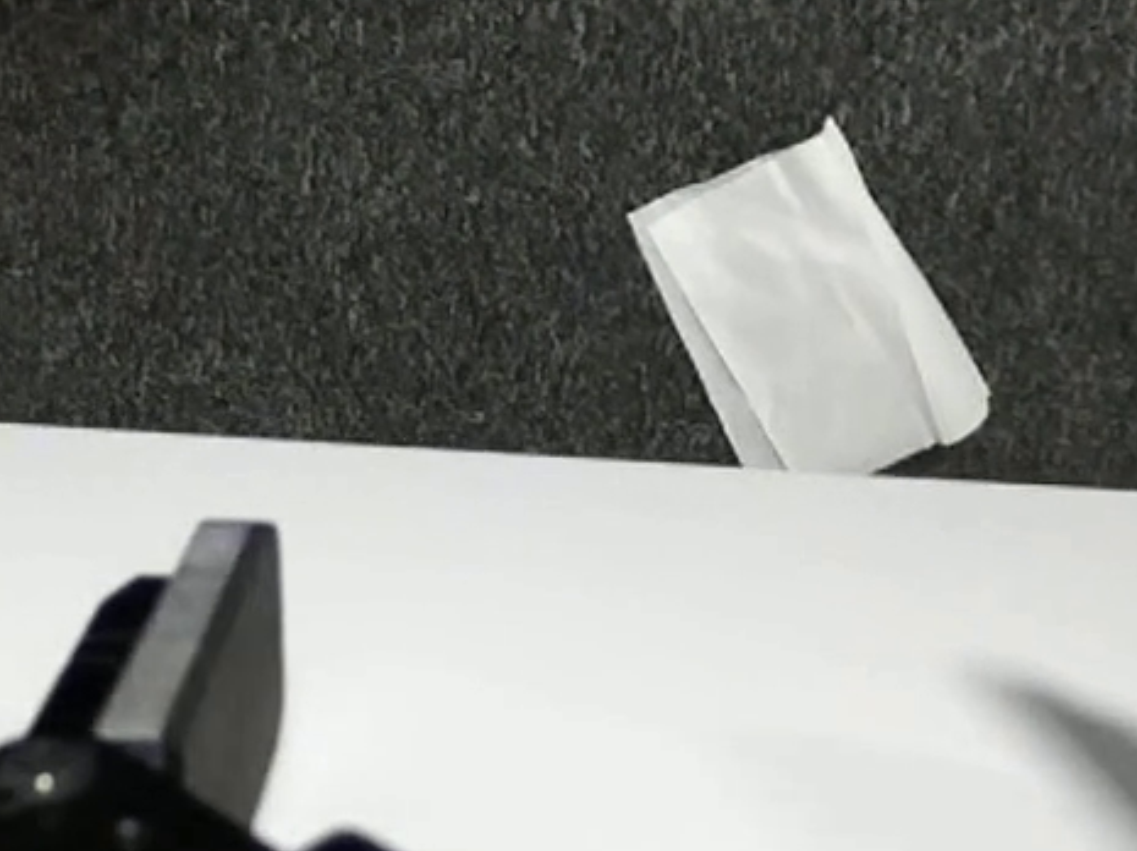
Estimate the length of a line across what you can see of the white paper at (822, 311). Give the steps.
Actual size ≈ 13.8 cm
Edges: (698, 371), (917, 267)
Apparent size = √((917 - 698)² + (371 - 267)²) = 242 px
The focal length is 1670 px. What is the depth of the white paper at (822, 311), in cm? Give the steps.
Distance = focal length × actual size / apparent size = 1670 × 13.8 / 242 = 95.2 cm
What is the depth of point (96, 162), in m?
0.947
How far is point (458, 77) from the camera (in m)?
0.945
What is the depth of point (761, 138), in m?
0.959
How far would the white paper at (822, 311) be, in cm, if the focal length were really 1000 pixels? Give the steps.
Distance = focal length × actual size / apparent size = 1000 × 13.8 / 242 = 57.0 cm
